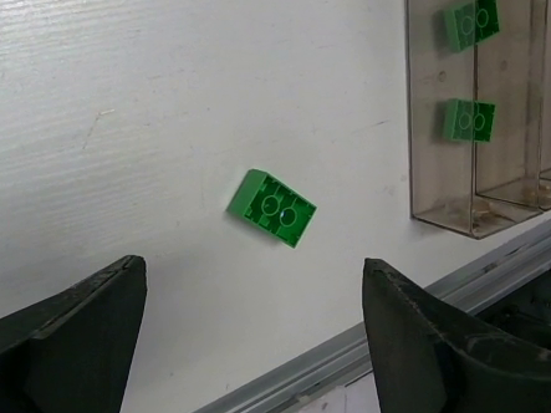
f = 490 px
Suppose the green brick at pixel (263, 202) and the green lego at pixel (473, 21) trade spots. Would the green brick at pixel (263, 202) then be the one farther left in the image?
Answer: no
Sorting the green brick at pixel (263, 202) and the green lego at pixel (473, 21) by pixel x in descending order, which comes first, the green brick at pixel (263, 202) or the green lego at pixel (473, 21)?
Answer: the green lego
